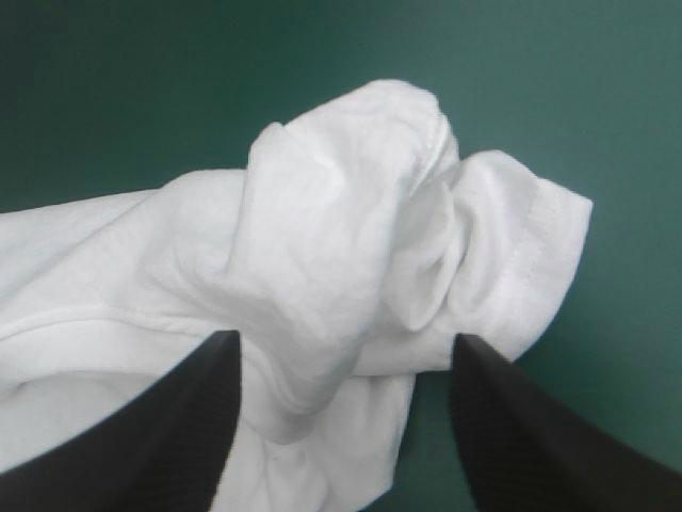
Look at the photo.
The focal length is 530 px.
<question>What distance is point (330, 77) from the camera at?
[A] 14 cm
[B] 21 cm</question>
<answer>[B]</answer>
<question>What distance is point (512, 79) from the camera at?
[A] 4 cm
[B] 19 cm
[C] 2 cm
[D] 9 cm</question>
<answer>[B]</answer>
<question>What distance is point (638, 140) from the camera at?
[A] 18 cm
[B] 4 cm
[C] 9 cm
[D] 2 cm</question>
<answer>[A]</answer>
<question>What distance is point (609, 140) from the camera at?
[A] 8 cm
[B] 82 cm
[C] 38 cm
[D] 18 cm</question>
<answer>[D]</answer>
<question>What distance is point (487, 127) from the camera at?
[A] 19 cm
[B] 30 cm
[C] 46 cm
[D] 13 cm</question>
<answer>[A]</answer>
